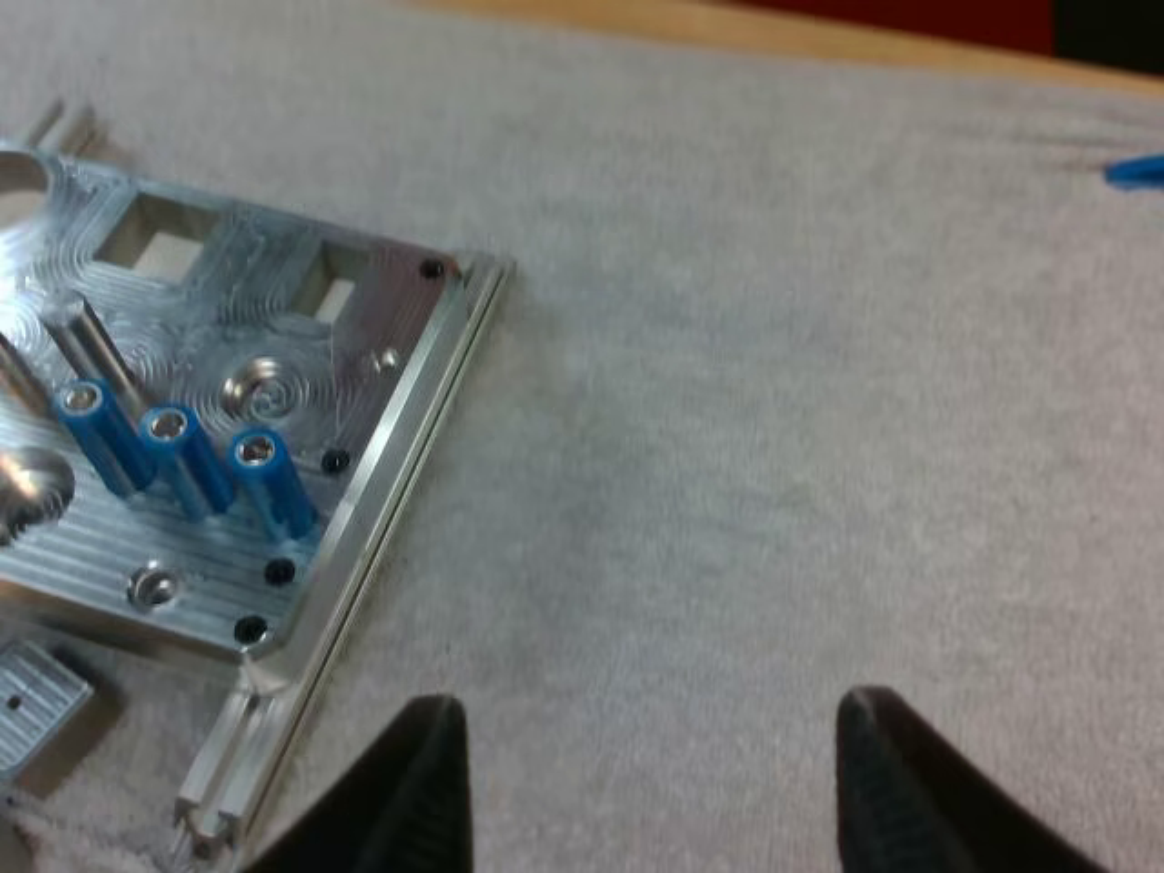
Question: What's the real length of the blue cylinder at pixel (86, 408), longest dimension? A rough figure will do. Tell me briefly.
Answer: It's 5 cm long.

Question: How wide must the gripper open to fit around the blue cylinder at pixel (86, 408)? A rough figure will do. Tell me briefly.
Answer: About 2 cm.

